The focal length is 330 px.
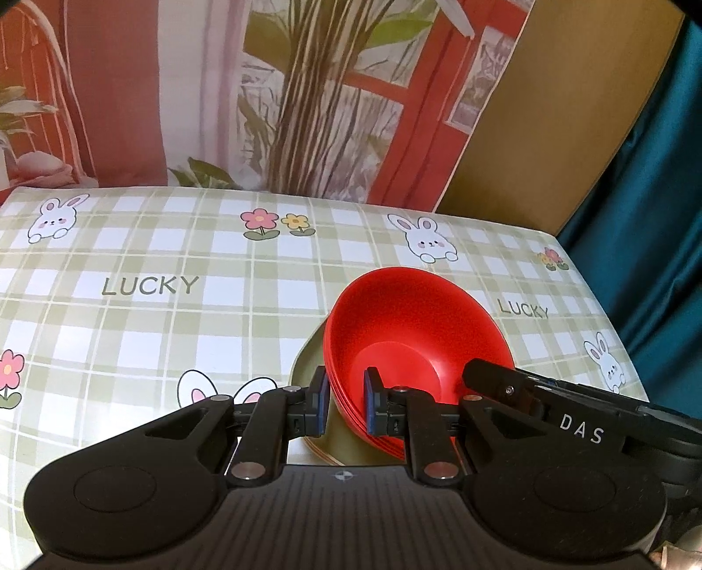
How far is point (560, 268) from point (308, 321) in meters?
0.44

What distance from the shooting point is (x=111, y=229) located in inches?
11.13

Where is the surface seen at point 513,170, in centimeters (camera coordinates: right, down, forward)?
(29.6, -21.9, 48.8)

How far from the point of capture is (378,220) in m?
0.40

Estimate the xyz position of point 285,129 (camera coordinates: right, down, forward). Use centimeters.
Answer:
(-7.0, -20.1, 35.7)

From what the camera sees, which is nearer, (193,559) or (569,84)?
(193,559)

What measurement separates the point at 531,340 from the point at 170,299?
0.39m

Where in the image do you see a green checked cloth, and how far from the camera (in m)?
[175, 315], 0.248 m

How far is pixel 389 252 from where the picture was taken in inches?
14.46

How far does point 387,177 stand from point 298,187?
0.408 feet

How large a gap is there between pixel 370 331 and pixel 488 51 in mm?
358

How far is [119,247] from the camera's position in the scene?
0.27m

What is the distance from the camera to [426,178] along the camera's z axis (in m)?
0.43

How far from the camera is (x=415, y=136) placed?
1.237 feet

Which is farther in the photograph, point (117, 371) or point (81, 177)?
point (81, 177)

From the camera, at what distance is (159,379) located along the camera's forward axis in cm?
21.2

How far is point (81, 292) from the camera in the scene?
0.23 m

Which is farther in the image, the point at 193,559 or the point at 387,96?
the point at 387,96
